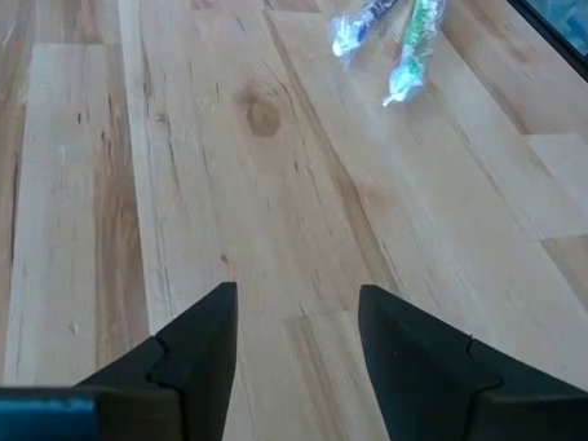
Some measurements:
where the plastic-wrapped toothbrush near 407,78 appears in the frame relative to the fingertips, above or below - Above.
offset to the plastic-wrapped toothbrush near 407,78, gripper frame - 2.7 inches to the right, 2.3 inches up and 5.6 inches forward.
